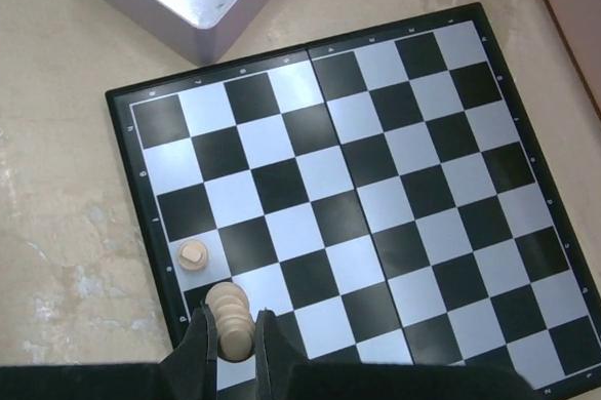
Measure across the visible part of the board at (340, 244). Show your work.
Physical size ≈ 28.3 cm
Endpoints: (158, 289), (556, 191)
Size in the image = √((556 − 158)² + (289 − 191)²) = 410 px
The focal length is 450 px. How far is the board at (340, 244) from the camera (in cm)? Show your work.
Distance from the camera = focal length × physical size / size in the image = 450 × 28.3 / 410 = 31.1 cm
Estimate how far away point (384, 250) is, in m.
0.293
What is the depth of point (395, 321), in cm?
28.6
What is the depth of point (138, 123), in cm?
29.4
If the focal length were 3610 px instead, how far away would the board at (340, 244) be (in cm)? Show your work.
Distance from the camera = focal length × physical size / size in the image = 3610 × 28.3 / 410 = 249.2 cm
